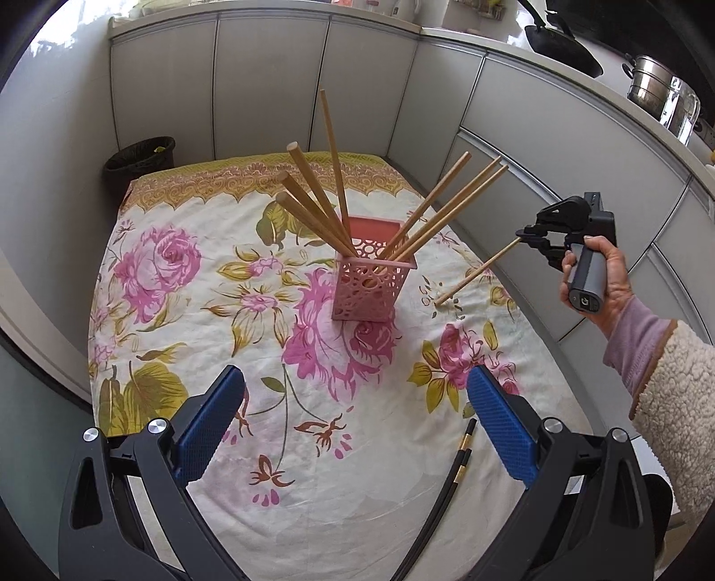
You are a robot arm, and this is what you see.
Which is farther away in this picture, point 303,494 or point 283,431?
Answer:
Point 283,431
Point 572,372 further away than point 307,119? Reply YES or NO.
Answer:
NO
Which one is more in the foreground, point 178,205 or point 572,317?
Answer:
Point 178,205
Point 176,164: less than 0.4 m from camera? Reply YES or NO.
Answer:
NO
